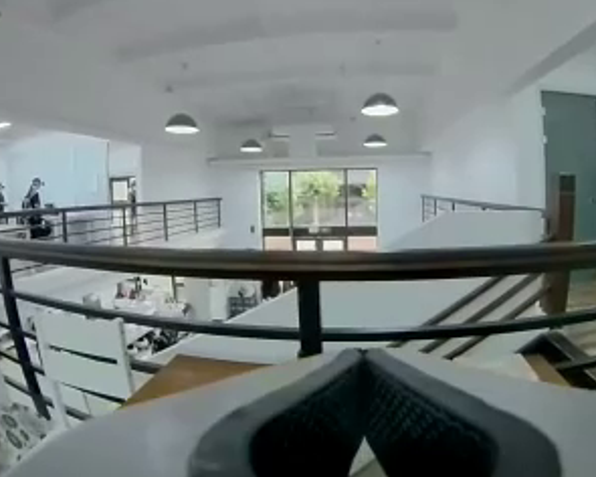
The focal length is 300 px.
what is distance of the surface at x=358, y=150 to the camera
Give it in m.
6.72 meters.
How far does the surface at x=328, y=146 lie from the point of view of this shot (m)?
6.88 meters.
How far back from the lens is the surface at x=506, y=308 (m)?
2.16 meters.
